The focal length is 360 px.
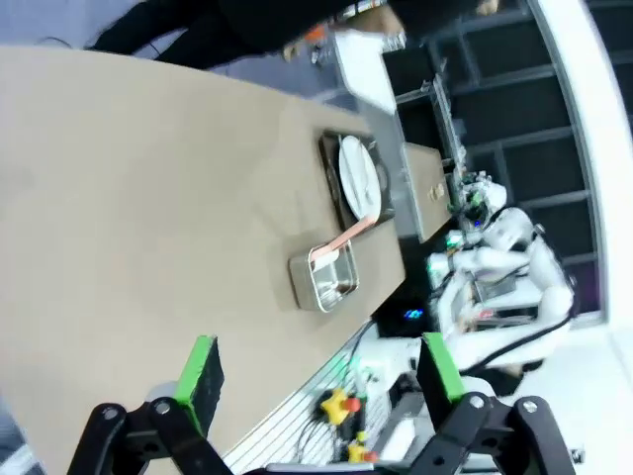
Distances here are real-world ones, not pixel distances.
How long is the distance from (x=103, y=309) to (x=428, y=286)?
6.279 ft

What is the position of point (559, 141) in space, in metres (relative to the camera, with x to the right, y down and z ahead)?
(3.003, -1.257, 3.596)

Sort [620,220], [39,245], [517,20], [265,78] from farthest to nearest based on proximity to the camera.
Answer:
[517,20], [620,220], [265,78], [39,245]

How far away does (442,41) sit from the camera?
13.536 feet

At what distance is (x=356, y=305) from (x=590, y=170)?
13.356 feet

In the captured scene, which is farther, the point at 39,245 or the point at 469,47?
the point at 469,47

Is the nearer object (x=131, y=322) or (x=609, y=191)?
(x=131, y=322)

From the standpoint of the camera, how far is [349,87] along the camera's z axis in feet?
3.845

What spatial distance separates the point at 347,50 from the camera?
47.84 inches

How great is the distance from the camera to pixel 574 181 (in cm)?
358.5

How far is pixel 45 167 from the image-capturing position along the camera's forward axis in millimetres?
312

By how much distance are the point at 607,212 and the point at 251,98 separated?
430.0 cm

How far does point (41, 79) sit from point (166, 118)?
0.662ft

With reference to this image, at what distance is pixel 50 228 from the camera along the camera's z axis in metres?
0.315

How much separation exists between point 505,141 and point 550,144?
0.595 meters

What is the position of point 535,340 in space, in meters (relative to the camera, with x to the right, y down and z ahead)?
(0.636, 0.284, 0.879)

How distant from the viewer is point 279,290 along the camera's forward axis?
0.639m

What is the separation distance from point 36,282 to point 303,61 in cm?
303.1

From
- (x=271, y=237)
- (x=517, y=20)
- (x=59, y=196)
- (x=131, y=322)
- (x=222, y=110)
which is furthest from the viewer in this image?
(x=517, y=20)

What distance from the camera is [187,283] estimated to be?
0.471 m

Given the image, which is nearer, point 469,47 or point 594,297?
point 594,297

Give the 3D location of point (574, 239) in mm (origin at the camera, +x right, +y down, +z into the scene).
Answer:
(3230, -37, 3684)

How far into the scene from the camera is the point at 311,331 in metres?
0.701
